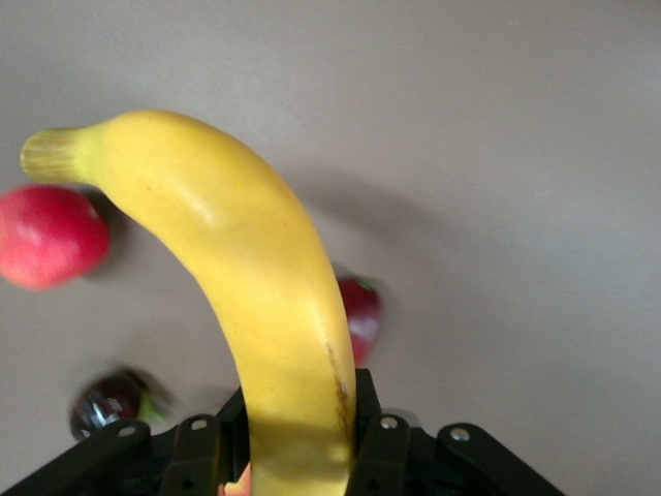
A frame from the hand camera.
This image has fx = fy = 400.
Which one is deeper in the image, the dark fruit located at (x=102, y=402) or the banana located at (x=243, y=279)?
dark fruit
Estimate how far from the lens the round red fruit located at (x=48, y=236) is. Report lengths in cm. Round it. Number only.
28
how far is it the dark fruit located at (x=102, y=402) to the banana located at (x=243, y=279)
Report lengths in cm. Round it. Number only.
30
